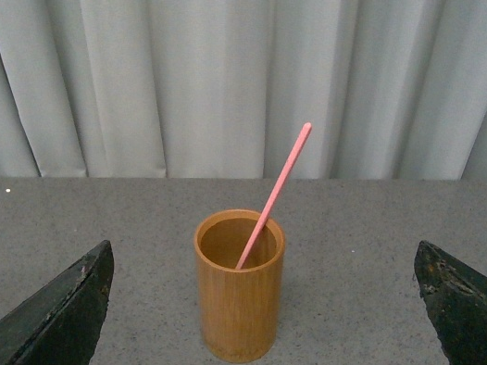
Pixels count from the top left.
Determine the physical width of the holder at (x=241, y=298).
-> 3 inches
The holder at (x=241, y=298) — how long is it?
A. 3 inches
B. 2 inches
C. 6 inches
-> C
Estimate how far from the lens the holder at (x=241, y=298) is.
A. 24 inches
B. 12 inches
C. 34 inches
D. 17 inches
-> B
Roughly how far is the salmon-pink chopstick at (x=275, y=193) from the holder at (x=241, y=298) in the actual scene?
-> 4 inches
